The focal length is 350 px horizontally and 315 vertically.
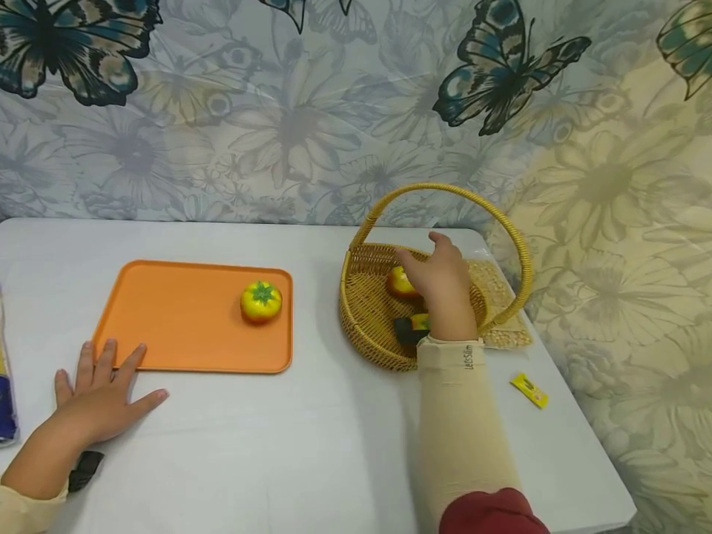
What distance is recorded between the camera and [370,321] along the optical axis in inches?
24.57

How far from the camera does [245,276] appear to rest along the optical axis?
0.60 metres

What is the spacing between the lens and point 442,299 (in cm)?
44.1

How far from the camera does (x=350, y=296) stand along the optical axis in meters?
0.65

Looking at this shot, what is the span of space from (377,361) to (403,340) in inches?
2.65

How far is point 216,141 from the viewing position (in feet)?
1.78

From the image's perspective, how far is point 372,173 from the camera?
647mm

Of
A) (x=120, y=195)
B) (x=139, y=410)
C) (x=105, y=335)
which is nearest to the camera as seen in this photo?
(x=139, y=410)

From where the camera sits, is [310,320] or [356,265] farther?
[356,265]

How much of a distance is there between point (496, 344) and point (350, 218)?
385 millimetres

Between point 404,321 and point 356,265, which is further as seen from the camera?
point 356,265

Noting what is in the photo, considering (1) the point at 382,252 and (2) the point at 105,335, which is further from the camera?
(1) the point at 382,252

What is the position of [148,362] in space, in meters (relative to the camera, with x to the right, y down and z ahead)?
(-0.311, 0.161, 0.483)

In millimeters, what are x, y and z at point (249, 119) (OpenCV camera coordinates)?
(-163, -253, 516)

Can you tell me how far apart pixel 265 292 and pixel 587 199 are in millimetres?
576

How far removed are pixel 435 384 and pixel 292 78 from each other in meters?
0.48

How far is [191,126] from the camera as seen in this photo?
0.51 metres

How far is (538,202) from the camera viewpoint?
2.365 feet

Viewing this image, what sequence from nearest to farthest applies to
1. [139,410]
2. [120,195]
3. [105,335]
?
[139,410] < [105,335] < [120,195]

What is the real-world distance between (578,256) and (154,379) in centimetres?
72.5

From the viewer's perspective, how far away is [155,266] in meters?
0.57

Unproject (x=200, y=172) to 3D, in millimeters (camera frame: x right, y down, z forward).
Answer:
(-275, -187, 586)

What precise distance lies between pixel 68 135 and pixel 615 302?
2.963 feet
